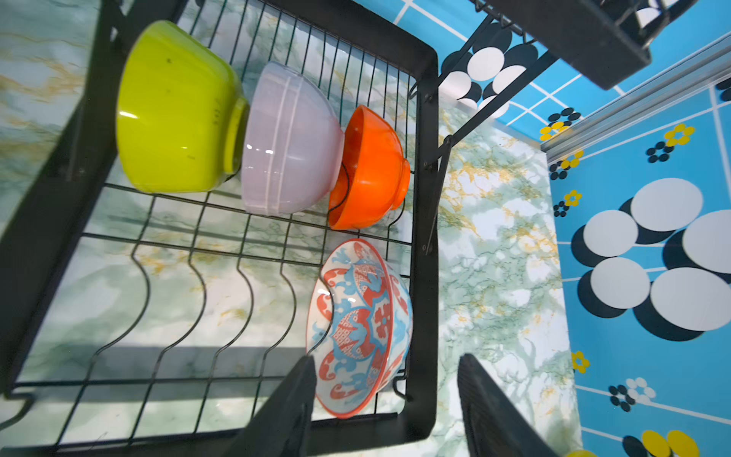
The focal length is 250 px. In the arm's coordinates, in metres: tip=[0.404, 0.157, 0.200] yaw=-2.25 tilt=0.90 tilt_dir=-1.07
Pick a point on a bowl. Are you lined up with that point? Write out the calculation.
Bowl: pixel (293, 149)
Where the gripper would land, going straight down: (297, 339)
Gap right in the image ≈ -0.037 m
Gap up in the image ≈ 0.119 m
Image right, in the arm's axes = (cos(yaw), sin(yaw)) = (cos(-2.25), sin(-2.25)) = (-0.628, -0.778)
Image up, in the arm's axes = (-sin(yaw), cos(yaw)) = (0.778, -0.628)
Move = gap right * image right + gap up * image up = -0.037 * (-0.628, -0.778) + 0.119 * (0.778, -0.628) = (0.116, -0.046) m
New position = tip + move = (0.404, 0.157) + (0.116, -0.046) = (0.520, 0.111) m
Distance to move = sqrt(0.116^2 + (-0.046)^2) = 0.125 m
Lined up (within 0.02 m)? 0.125 >= 0.02, so no
